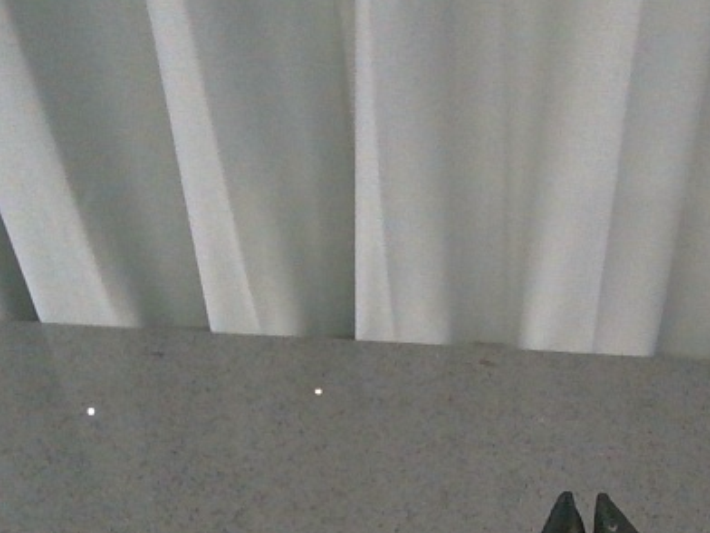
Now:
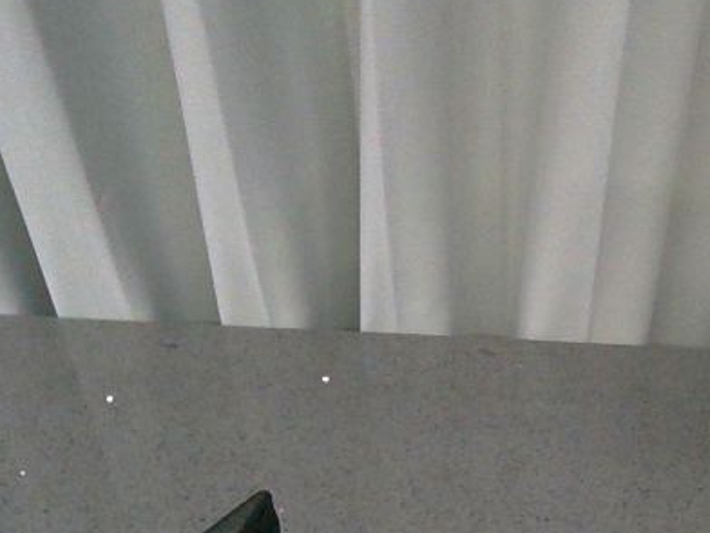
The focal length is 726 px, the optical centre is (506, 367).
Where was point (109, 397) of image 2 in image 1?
[90, 410]
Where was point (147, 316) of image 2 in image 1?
[133, 322]
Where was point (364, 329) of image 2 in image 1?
[360, 336]
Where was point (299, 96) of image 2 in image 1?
[291, 94]
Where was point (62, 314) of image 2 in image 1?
[45, 319]
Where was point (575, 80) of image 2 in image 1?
[582, 79]
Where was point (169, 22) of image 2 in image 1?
[152, 14]
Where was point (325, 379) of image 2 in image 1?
[318, 392]
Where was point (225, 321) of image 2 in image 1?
[215, 328]
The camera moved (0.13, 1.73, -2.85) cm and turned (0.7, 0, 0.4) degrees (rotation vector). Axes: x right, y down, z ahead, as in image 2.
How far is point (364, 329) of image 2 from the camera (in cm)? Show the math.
Same point in image 1: (360, 336)
Lens distortion: small
Corrected for the turn = (360, 336) rotated by (-0.7, 0, -0.4) degrees = (360, 346)
Disparity in y = 346 - 329 = 17 px
Pixels from centre = 346 - 367 = -21 px
Depth = (focal length · move down - pixels from centre · move ahead) / disparity = (726 · 1.73 - (-21) · (-2.85)) / 17 = (1255.98 - 59.85) / 17 = 1196.13 / 17 = 70.4 cm
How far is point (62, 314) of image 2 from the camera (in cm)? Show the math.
Same point in image 1: (45, 319)
Lens distortion: small
Corrected for the turn = (45, 319) rotated by (-0.7, 0, -0.4) degrees = (45, 331)
Disparity in x = 45 - 62 = -17 px
Pixels from centre = 45 - 506 = -461 px
Depth = (focal length · move right - pixels from centre · move ahead) / disparity = (726 · 0.13 - (-461) · (-2.85)) / (-17) = (94.38 - 1313.85) / (-17) = -1219.47 / (-17) = 71.7 cm
